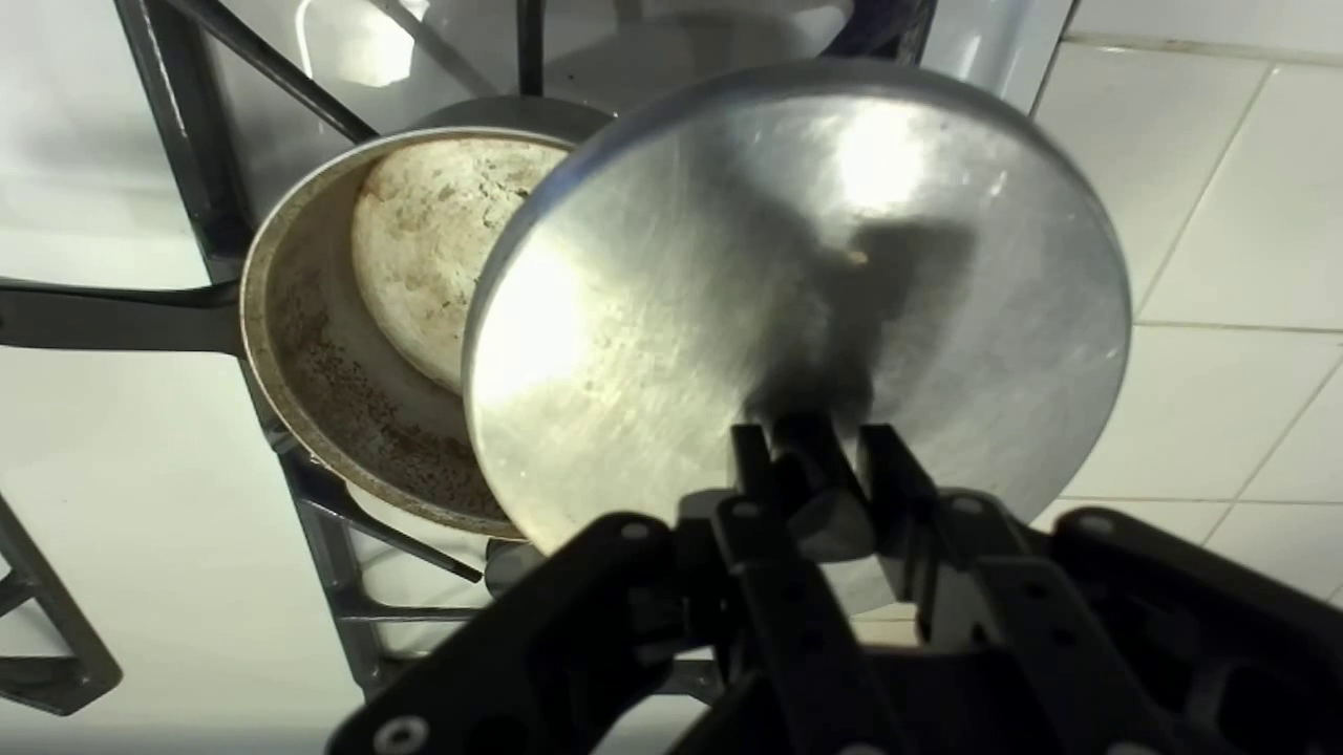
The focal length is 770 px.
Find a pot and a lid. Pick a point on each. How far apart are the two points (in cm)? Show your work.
Pot: pixel (336, 409), depth ≈ 26.9 cm
Lid: pixel (673, 345), depth ≈ 15.9 cm
Offset across the image ≈ 11.9 cm
Depth offset = 26.9 - 15.9 = 11.0 cm
Distance = sqrt(offset across the image^2 + depth offset^2) = sqrt(11.9^2 + 11.0^2) = 16.2 cm
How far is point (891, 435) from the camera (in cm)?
15.8
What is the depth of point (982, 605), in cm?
9.7
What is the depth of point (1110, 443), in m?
0.394
